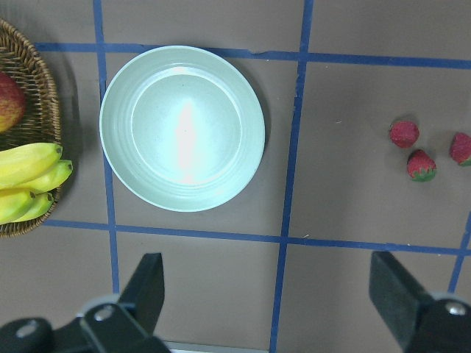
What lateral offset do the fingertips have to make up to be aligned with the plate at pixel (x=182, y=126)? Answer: Left by 9.2 cm.
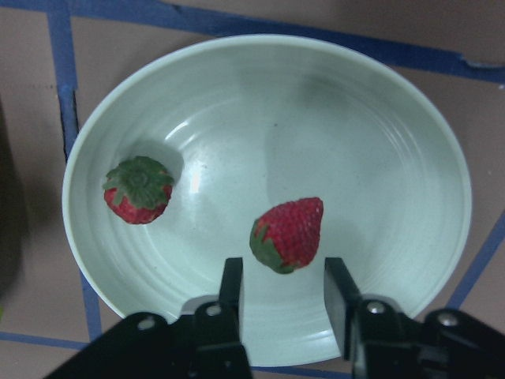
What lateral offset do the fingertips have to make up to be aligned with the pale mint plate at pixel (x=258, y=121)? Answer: Left by 1.2 cm.
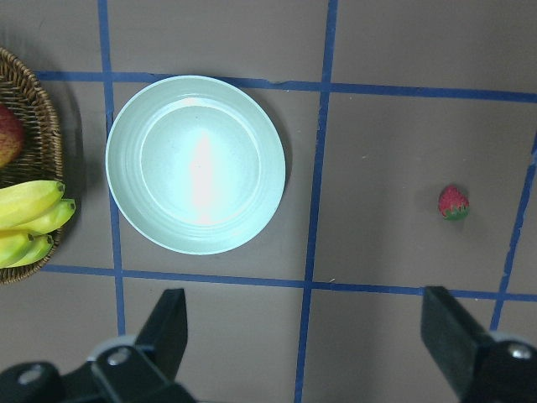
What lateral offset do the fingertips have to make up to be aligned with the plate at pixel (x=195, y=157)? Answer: Left by 11.0 cm.
